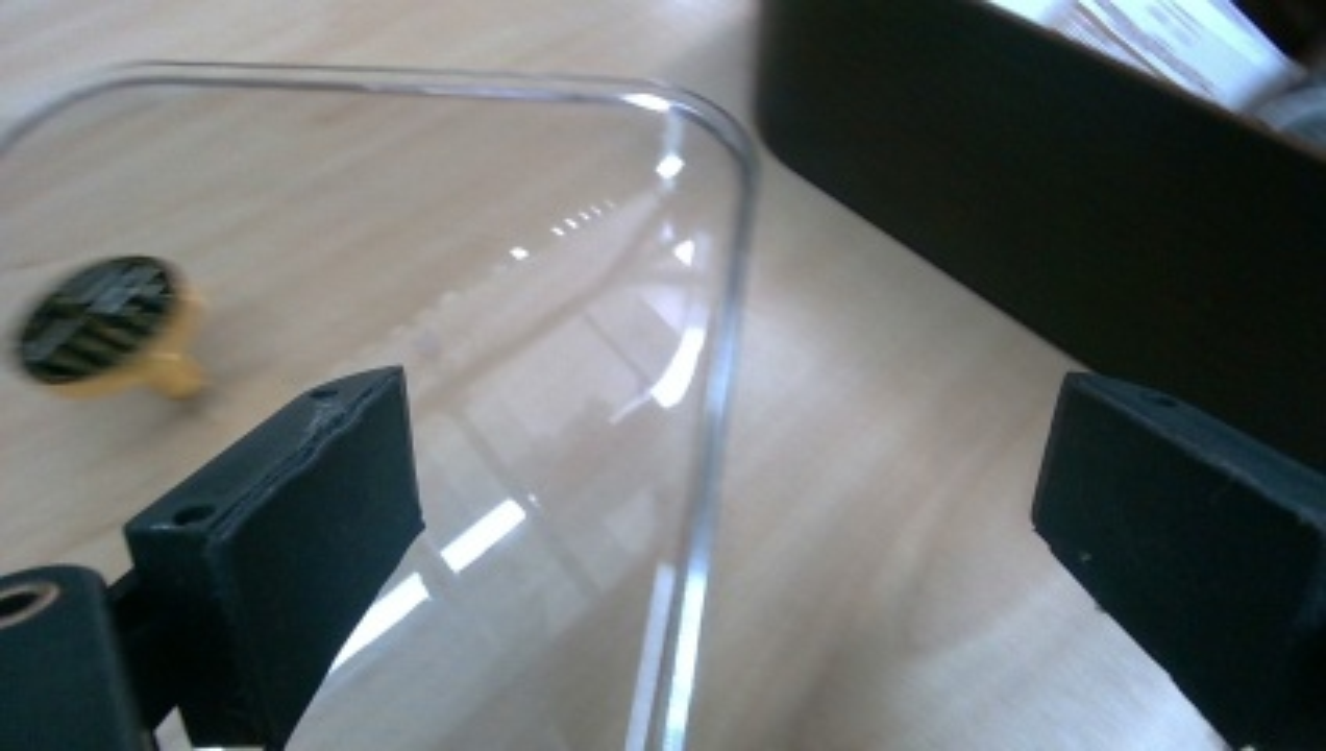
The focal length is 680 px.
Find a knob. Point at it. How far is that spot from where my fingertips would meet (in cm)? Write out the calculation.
Where the fingertips would meet: pixel (720, 421), depth ≈ 11.4 cm
Knob: pixel (111, 323), depth ≈ 13.6 cm
Ahead = object depth - fingertip depth = 13.6 - 11.4 = 2.2 cm
Right of the fingertips ≈ -12.1 cm
Down from the fingertips ≈ -1.8 cm
Straight-line distance = √(ahead² + right² + down²) = √(2.2² + (-12.1)² + (-1.8)²) = 12.4 cm
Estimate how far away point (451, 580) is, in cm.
13.6
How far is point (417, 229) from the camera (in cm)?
18.9
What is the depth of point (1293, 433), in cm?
12.4
